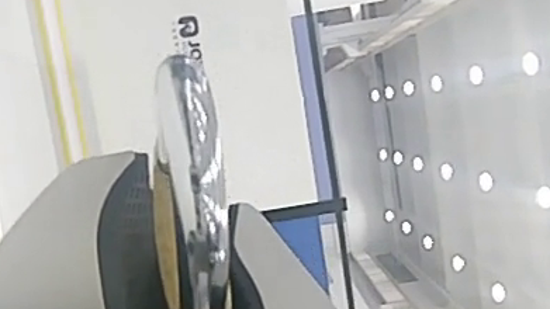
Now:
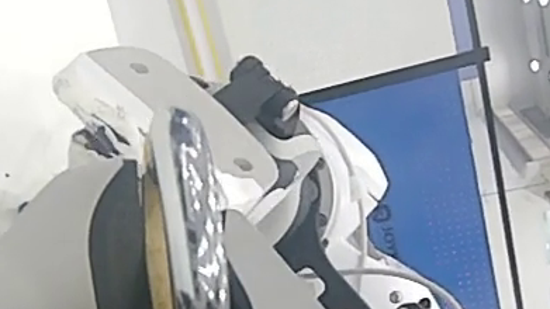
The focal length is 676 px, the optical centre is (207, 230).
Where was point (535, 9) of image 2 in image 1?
[390, 166]
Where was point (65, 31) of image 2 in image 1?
out of view
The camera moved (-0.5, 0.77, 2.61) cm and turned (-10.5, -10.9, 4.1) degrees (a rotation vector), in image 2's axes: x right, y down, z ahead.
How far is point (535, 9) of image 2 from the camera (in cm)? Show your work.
Same point in image 1: (390, 166)
Lens distortion: too large to triangulate
Estimated depth ~ 639.1 cm
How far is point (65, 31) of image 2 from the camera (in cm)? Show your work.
Same point in image 1: out of view, so can't triangulate
Estimated depth ~ 42.7 cm
